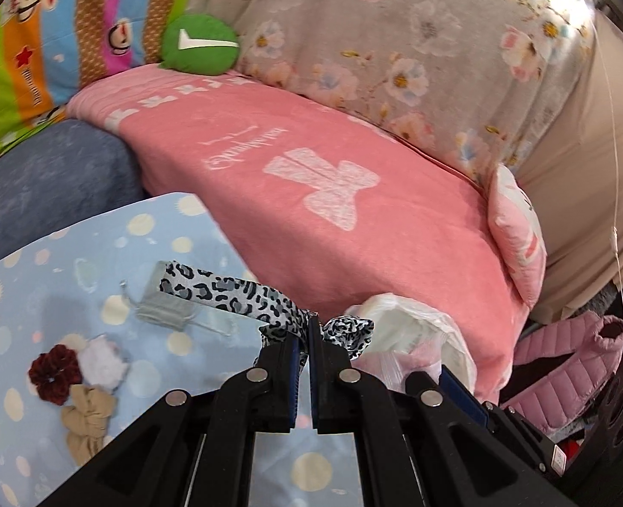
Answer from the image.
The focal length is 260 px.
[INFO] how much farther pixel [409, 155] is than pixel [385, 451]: 31.6 inches
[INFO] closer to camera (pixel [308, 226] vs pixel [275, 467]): pixel [275, 467]
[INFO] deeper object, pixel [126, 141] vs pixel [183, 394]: pixel [126, 141]
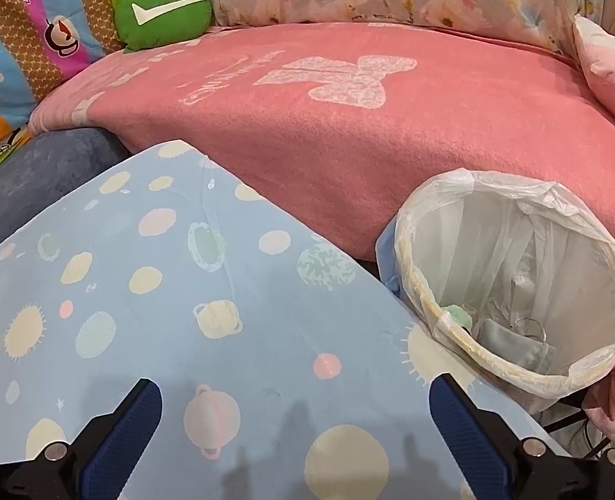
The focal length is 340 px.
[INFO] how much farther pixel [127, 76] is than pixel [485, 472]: 25.4 inches
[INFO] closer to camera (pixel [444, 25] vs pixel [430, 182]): pixel [430, 182]
